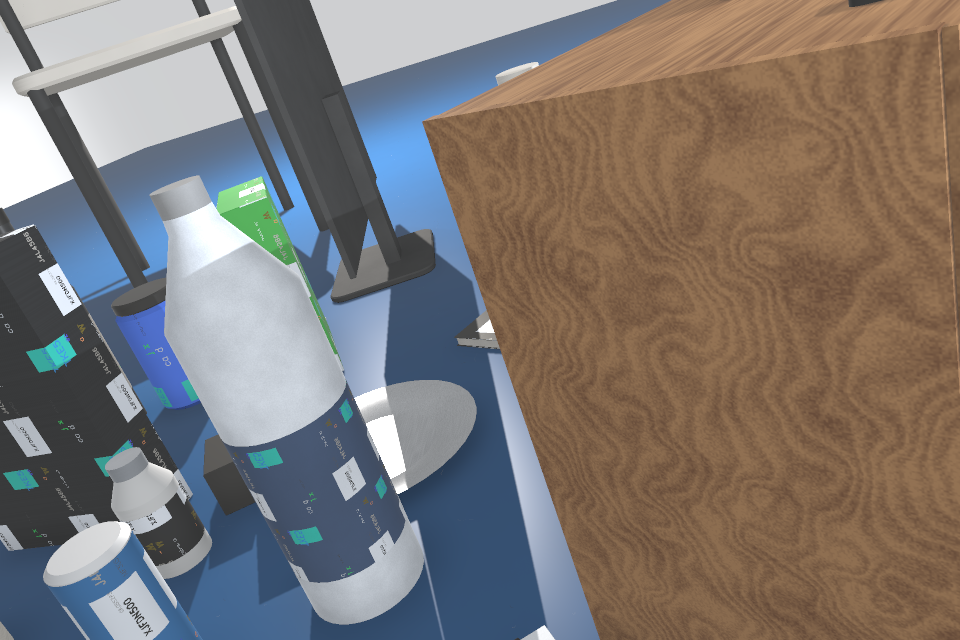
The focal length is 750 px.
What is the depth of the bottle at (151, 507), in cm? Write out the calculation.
Actual size ≈ 11.6 cm
Opposite edges: (119, 453), (189, 569)
Size in the image = √((189 - 119)² + (569 - 453)²) = 135 px
Distance from the camera = focal length · actual size / size in the image = 750 · 11.6 / 135 = 64.4 cm
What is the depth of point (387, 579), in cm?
51.4
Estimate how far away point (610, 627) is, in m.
0.414
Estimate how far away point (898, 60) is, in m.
0.186
